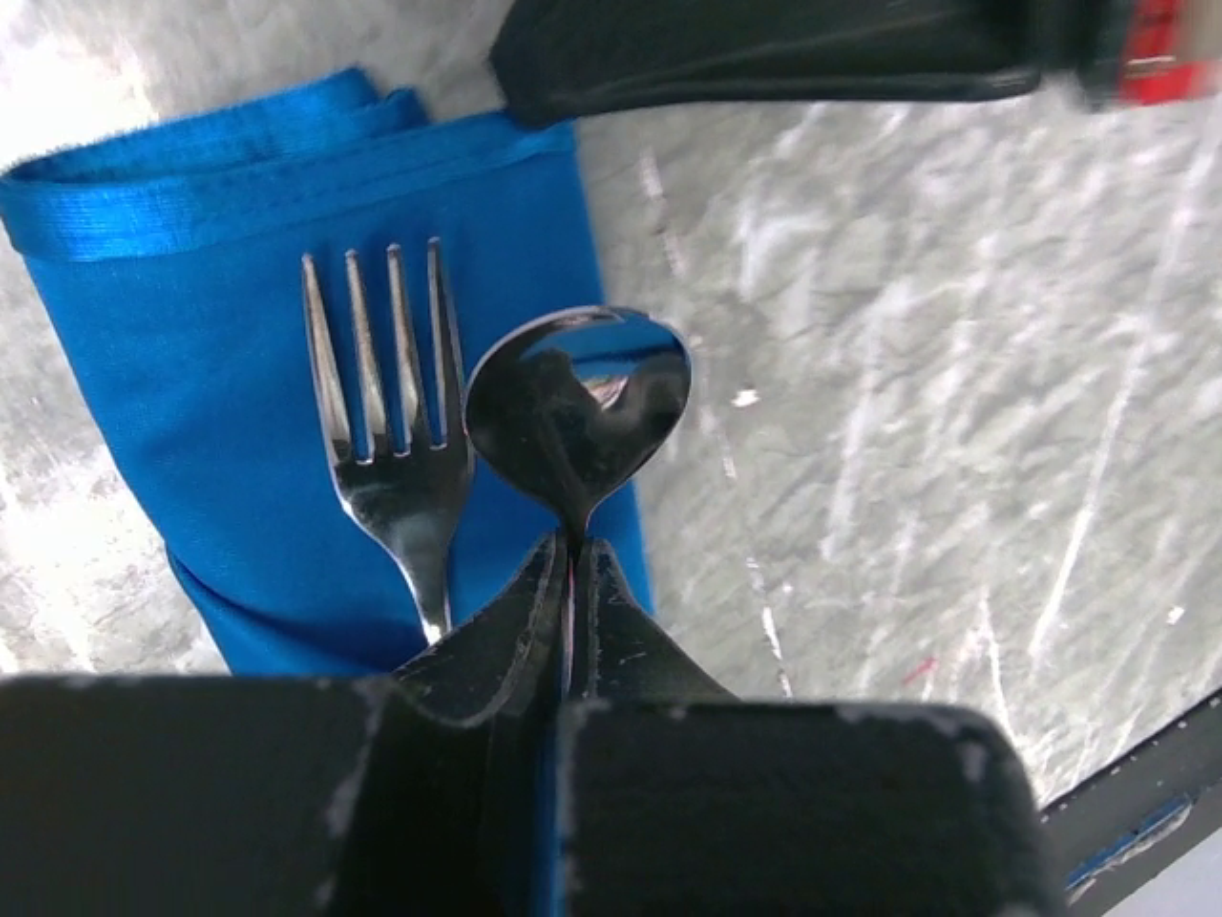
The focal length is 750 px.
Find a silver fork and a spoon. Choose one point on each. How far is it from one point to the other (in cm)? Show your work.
Silver fork: at (405, 495), depth ≈ 14.3 cm
Spoon: at (575, 400), depth ≈ 12.2 cm
Offset in the image plane ≈ 3.7 cm
Depth offset = 14.3 − 12.2 = 2.1 cm
Total distance = √(offset in the image plane² + depth offset²) = √(3.7² + 2.1²) = 4.3 cm
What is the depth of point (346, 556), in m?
0.142
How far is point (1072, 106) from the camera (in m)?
0.182
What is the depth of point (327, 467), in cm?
13.5
